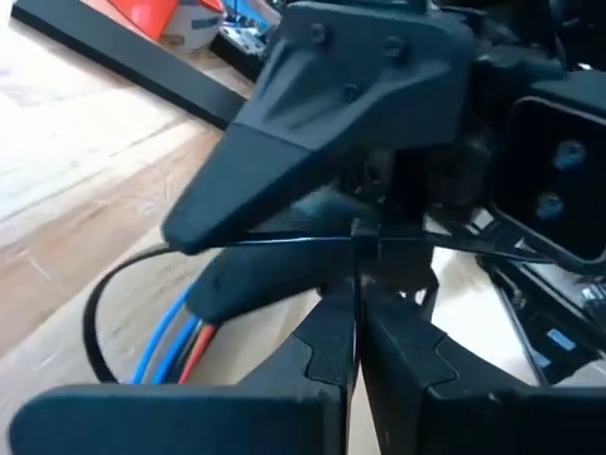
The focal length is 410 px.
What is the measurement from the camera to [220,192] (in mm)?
91

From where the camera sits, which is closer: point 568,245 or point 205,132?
point 568,245

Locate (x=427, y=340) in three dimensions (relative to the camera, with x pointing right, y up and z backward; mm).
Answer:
(22, -20, -70)

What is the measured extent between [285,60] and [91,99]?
0.184 metres

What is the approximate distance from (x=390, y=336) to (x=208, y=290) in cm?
4.9

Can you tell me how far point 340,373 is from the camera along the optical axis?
0.061 metres

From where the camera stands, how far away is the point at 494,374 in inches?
2.34

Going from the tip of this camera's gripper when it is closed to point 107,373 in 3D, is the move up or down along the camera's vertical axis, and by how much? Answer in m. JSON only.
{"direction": "down", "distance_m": 0.027}

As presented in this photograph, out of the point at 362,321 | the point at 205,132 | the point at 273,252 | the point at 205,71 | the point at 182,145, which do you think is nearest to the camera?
the point at 362,321

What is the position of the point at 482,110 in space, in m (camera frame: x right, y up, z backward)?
(0.053, 0.035, -0.120)

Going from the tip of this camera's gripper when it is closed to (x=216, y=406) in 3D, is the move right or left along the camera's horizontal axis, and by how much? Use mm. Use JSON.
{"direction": "left", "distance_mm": 20}

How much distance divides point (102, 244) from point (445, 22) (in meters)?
0.150

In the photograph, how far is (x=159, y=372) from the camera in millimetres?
144

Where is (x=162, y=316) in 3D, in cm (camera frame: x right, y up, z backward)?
(-5.6, -3.5, -16.3)

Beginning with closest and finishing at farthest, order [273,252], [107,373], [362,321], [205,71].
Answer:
[362,321] < [273,252] < [107,373] < [205,71]

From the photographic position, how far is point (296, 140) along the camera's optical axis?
9.7cm

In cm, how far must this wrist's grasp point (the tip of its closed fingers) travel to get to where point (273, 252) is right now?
2.5

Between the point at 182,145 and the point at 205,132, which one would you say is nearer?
the point at 182,145

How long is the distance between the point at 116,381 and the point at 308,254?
78 millimetres

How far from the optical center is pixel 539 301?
549 millimetres

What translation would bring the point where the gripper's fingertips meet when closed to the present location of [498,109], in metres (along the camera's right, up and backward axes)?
(0.045, 0.055, -0.010)

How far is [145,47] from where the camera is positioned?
322 mm

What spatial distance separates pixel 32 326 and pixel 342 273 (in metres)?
0.099

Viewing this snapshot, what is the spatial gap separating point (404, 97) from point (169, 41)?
37.9 cm

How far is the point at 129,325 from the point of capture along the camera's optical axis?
151 millimetres

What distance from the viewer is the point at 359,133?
0.324 ft

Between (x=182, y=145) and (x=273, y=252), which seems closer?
(x=273, y=252)
